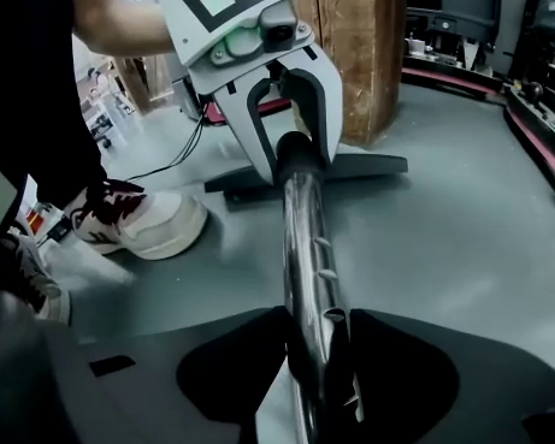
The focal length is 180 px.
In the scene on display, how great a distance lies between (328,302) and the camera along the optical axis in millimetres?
94

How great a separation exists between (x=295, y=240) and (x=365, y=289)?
92 millimetres

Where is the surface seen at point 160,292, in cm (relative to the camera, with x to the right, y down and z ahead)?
(-15.2, 8.9, 21.4)

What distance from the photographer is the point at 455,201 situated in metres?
0.17

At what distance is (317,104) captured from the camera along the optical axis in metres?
0.14

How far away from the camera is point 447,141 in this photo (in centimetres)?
23.6

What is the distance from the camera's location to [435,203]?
17.5 centimetres

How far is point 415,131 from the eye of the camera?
272mm

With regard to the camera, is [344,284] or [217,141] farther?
[217,141]

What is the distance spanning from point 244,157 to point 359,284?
303 mm

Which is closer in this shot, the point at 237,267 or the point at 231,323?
the point at 231,323

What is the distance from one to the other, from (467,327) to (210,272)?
0.27 m

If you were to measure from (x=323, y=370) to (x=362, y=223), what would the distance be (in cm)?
15.9

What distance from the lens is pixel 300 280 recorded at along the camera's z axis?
0.339 ft

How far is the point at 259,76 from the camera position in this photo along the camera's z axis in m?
0.13

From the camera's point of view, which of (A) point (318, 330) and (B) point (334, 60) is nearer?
(A) point (318, 330)

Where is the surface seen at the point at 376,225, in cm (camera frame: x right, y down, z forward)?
(11.1, 0.4, 18.5)

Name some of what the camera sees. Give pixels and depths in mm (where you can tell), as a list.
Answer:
- wooden crate (347, 19)
- chrome tube (301, 258): 109 mm
